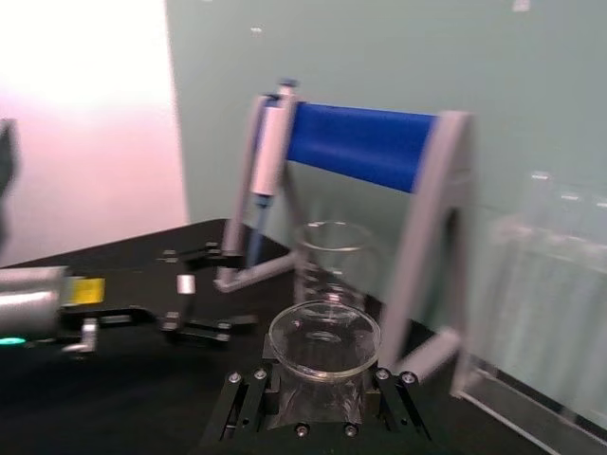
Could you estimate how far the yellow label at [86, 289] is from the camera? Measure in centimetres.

29.6 centimetres

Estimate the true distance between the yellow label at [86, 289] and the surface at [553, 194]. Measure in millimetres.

373 millimetres

